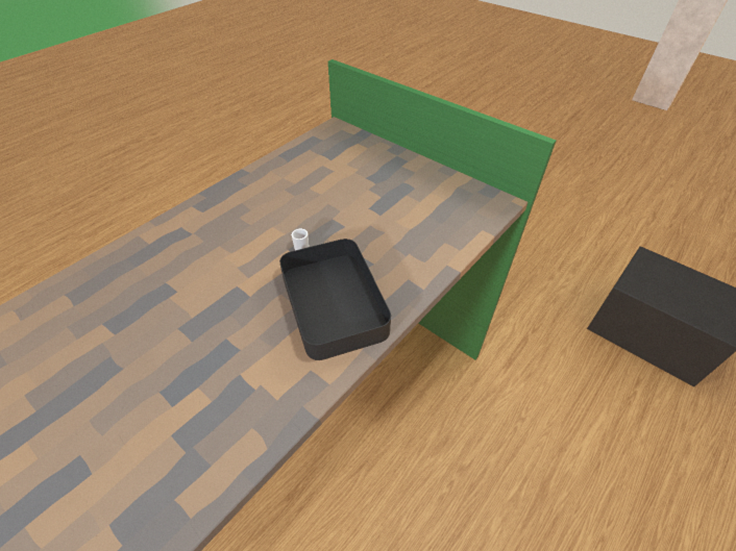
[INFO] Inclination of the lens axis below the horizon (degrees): 48°
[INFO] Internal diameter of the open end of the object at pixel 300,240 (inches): 1.3 inches
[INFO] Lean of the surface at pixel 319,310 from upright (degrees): 90°
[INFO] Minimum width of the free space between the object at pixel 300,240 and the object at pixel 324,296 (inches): 1.5 inches
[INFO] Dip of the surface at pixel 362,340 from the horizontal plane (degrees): 90°
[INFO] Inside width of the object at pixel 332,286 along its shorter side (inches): 7.0 inches
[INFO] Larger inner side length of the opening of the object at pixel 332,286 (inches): 10.2 inches
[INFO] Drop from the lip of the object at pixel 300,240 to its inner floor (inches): 1.6 inches
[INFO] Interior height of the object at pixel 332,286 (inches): 2.1 inches
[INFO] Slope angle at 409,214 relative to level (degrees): 0°
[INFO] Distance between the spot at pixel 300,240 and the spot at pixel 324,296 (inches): 6.1 inches
